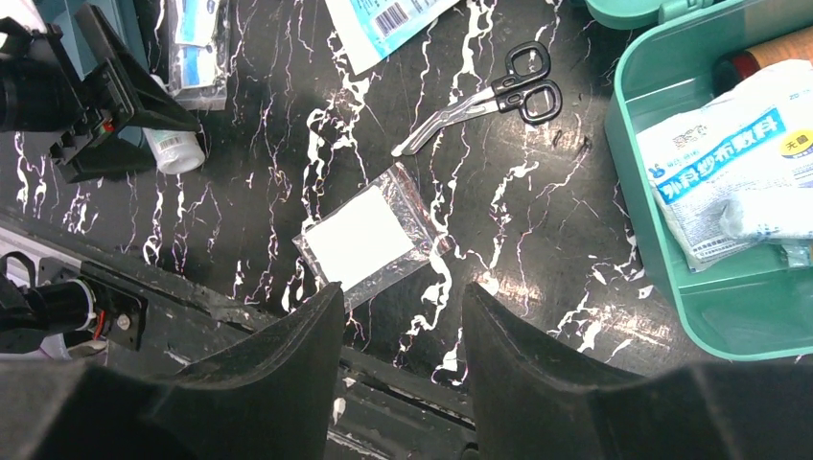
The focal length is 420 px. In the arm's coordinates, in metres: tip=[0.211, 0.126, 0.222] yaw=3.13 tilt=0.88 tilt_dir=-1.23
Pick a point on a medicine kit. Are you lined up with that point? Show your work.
Medicine kit: pixel (738, 317)
Spot straight below the gripper: (498, 243)
Gap right in the image ≈ 0.148 m
Gap up in the image ≈ -0.035 m
Image right, in the arm's axes = (cos(yaw), sin(yaw)) = (cos(3.13), sin(3.13)) = (-1.000, 0.012)
Image up, in the arm's axes = (-sin(yaw), cos(yaw)) = (-0.012, -1.000)
Move = gap right × image right + gap up × image up = 0.148 × (-1.000, 0.012) + (-0.035) × (-0.012, -1.000) = (-0.148, 0.037) m
Goal = tip + move = (0.211, 0.126) + (-0.148, 0.037) = (0.063, 0.163) m
Distance to move = √((-0.148)² + 0.037²) = 0.153 m
Lined up (within 0.02 m)? 0.153 ≥ 0.02, so no
